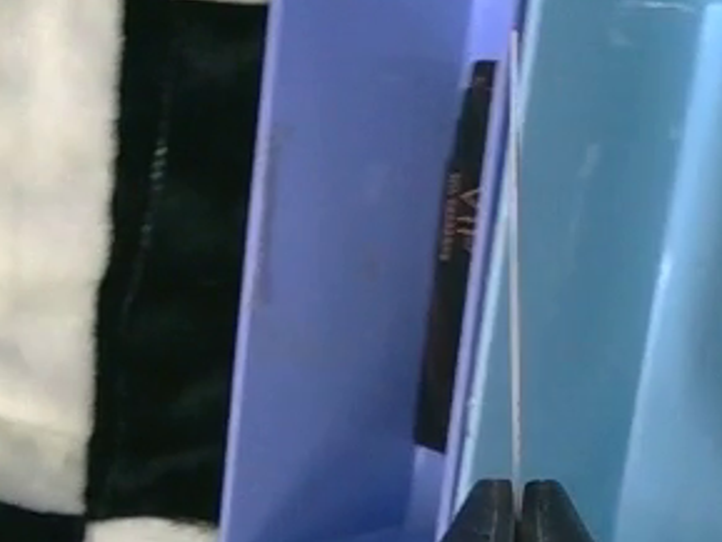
What distance is the point at (495, 503) from the camera at? A rough figure will do.

~130 millimeters

Along the viewing direction, how far away is the point at (266, 305)? A rough figure will do.

~272 millimeters

Depth of the point at (420, 78) from the viewer? A rough figure will do.

~299 millimeters

how far away is the point at (266, 383) from the point at (675, 460)
A rough figure will do.

~106 millimeters

So which is further, the point at (675, 460) or the point at (465, 88)?

the point at (465, 88)

Give me the range from the camera to the point at (161, 448). A rough figure will do.

~298 millimeters

What is the depth value of the point at (266, 383)? A rough figure will do.

~276 millimeters

